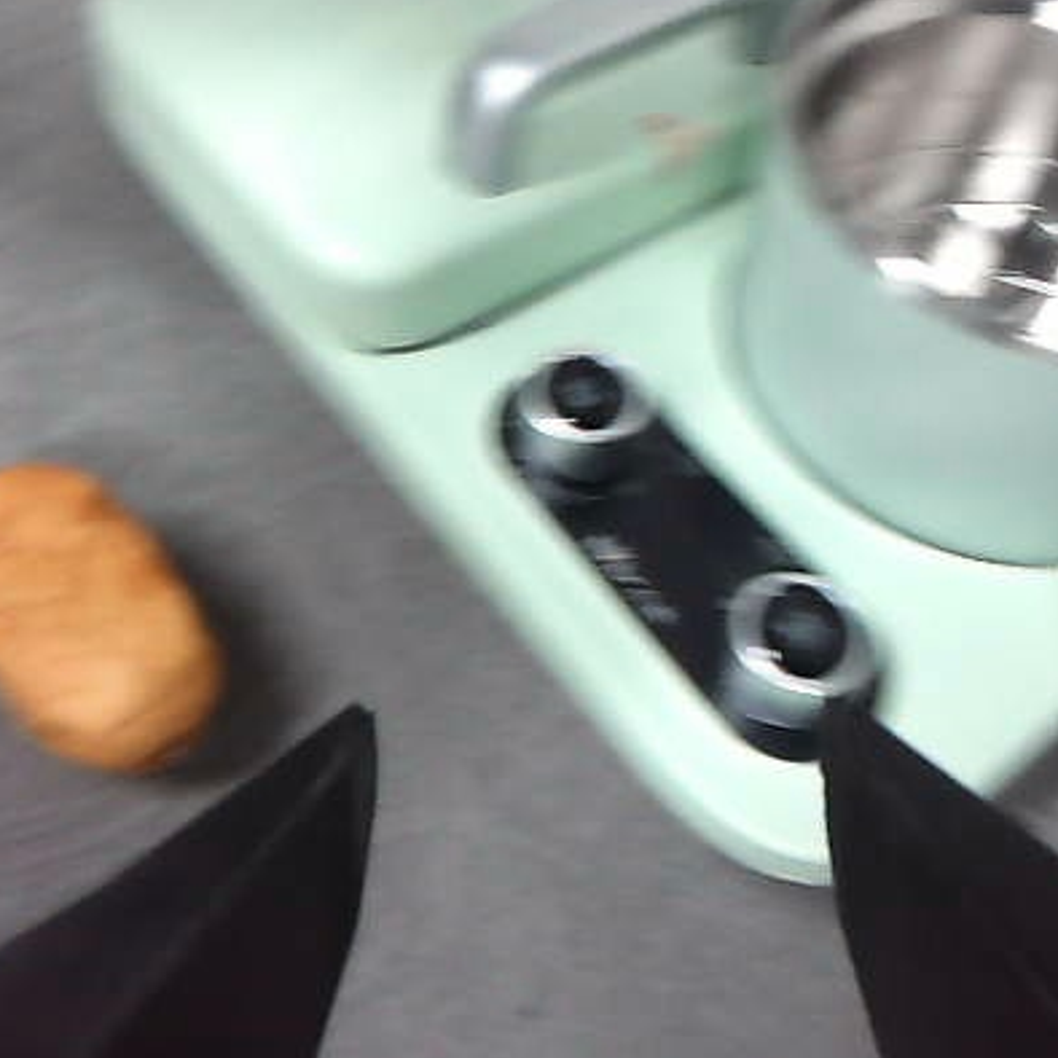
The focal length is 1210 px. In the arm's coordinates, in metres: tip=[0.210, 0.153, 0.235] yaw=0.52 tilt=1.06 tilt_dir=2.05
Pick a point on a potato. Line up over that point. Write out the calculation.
Potato: pixel (73, 616)
Spot straight below the gripper: below the image
Offset right in the image ≈ -0.120 m
Offset up in the image ≈ 0.108 m
Image right, in the arm's axes = (cos(yaw), sin(yaw)) = (cos(0.52), sin(0.52)) = (0.868, 0.497)
Image up, in the arm's axes = (-sin(yaw), cos(yaw)) = (-0.497, 0.868)
Move = offset right * image right + offset up * image up = -0.120 * (0.868, 0.497) + 0.108 * (-0.497, 0.868) = (-0.158, 0.034) m
Target = tip + move = (0.210, 0.153) + (-0.158, 0.034) = (0.052, 0.187) m
Distance to move = sqrt((-0.158)^2 + 0.034^2) = 0.162 m
Lined up before the move (within 0.02 m)? 0.162 >= 0.02, so no
